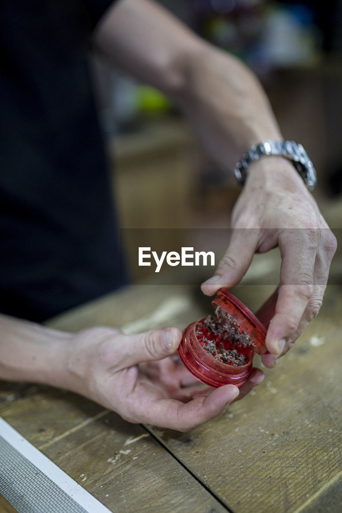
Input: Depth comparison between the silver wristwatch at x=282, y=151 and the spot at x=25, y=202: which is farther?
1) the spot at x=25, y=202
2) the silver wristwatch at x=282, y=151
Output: 1)
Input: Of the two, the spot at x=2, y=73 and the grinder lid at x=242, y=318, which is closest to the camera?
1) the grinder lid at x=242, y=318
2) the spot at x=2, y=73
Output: 1)
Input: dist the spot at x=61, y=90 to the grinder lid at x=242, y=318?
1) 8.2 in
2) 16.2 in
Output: 2)
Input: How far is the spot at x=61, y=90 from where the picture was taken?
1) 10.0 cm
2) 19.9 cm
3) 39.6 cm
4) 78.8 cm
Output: 4)
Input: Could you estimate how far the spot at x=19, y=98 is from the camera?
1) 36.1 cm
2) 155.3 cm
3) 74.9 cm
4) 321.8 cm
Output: 3)
